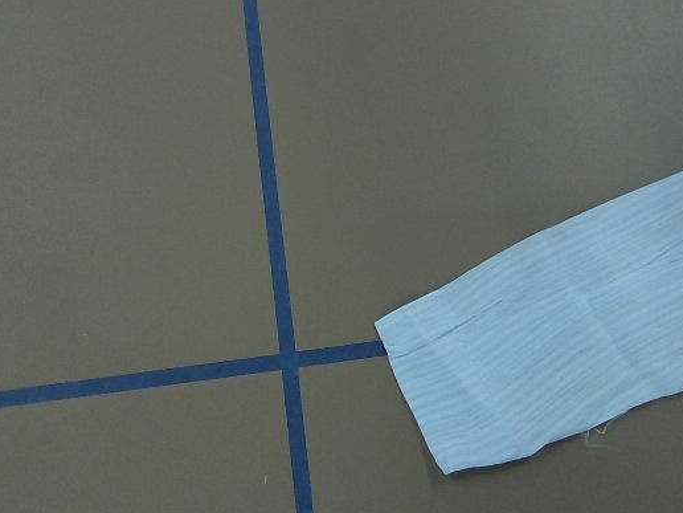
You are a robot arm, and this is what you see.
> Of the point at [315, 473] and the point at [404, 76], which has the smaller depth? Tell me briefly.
The nearer one is the point at [315, 473].
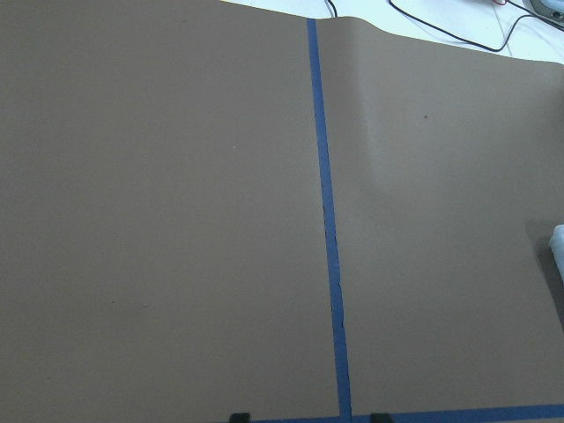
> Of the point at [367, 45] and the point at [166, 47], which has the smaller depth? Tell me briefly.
The nearer one is the point at [166, 47].
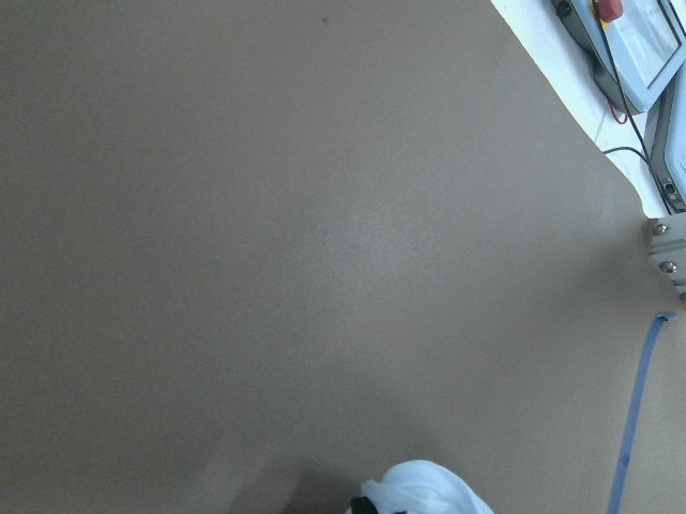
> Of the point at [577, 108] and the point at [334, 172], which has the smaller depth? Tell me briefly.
The nearer one is the point at [334, 172].
